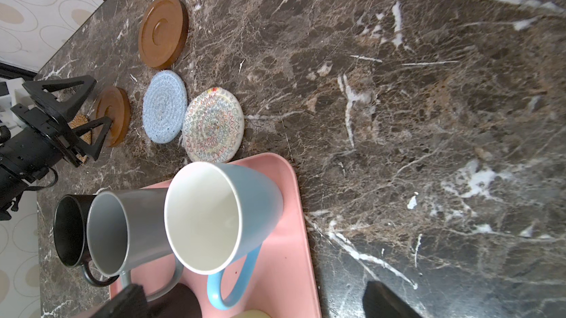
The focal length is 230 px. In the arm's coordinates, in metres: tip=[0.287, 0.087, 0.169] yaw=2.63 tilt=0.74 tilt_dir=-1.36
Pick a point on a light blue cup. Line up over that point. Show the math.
Light blue cup: pixel (222, 201)
Going straight down, the gripper lands at: (335, 227)
Gap right in the image ≈ -0.105 m
Gap up in the image ≈ 0.024 m
Image right, in the arm's axes = (cos(yaw), sin(yaw)) = (cos(2.63), sin(2.63)) = (-0.872, 0.490)
Image up, in the arm's axes = (-sin(yaw), cos(yaw)) = (-0.490, -0.872)
Move = gap right * image right + gap up * image up = -0.105 * (-0.872, 0.490) + 0.024 * (-0.490, -0.872) = (0.080, -0.072) m
Target = tip + move = (0.287, 0.087) + (0.080, -0.072) = (0.367, 0.015) m
Distance to move = sqrt(0.080^2 + (-0.072)^2) = 0.108 m
Lined up before moving (within 0.02 m)? 0.108 >= 0.02, so no
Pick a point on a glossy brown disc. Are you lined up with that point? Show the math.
Glossy brown disc: pixel (163, 28)
Going straight down, the gripper lands at: (335, 227)
Gap right in the image ≈ -0.255 m
Gap up in the image ≈ 0.274 m
Image right, in the arm's axes = (cos(yaw), sin(yaw)) = (cos(2.63), sin(2.63)) = (-0.872, 0.490)
Image up, in the arm's axes = (-sin(yaw), cos(yaw)) = (-0.490, -0.872)
Move = gap right * image right + gap up * image up = -0.255 * (-0.872, 0.490) + 0.274 * (-0.490, -0.872) = (0.088, -0.364) m
Target = tip + move = (0.287, 0.087) + (0.088, -0.364) = (0.375, -0.277) m
Distance to move = sqrt(0.088^2 + (-0.364)^2) = 0.374 m
Lined up (within 0.02 m)? 0.374 >= 0.02, so no
